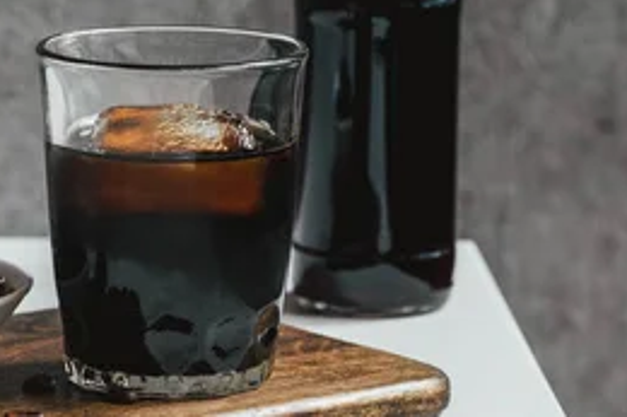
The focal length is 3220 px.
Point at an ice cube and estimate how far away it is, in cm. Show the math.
Pixel: (174, 131)
Endpoints: (97, 128), (264, 128)
Size in pixels = 264 - 97 = 167 px
Real size ~ 4.8 cm
Depth = focal length * real size / size in pixels = 3220 * 4.8 / 167 = 92.6 cm
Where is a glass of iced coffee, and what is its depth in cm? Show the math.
Pixel: (172, 201)
Endpoints: (167, 394), (172, 27)
Size in pixels = sqrt((172 - 167)**2 + (394 - 27)**2) = 367 px
Real size ~ 10.7 cm
Depth = focal length * real size / size in pixels = 3220 * 10.7 / 367 = 93.9 cm
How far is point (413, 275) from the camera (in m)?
1.103
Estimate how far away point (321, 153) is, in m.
1.101
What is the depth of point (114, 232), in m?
0.931
